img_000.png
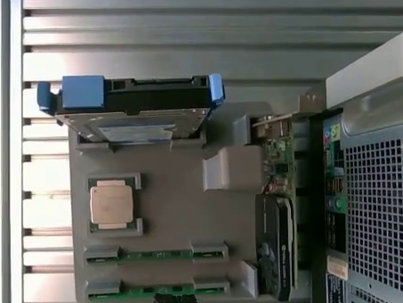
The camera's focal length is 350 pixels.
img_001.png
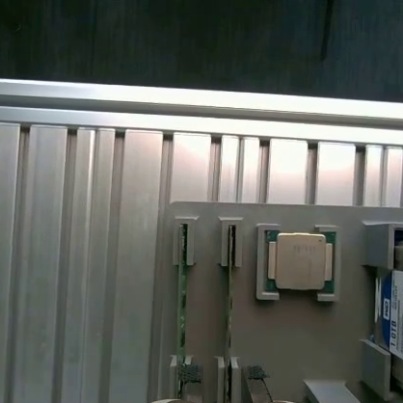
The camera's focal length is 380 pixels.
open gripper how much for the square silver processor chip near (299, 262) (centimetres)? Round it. 4
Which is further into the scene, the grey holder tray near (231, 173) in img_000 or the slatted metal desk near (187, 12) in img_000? slatted metal desk
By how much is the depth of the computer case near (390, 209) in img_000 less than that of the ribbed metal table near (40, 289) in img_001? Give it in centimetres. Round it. 4
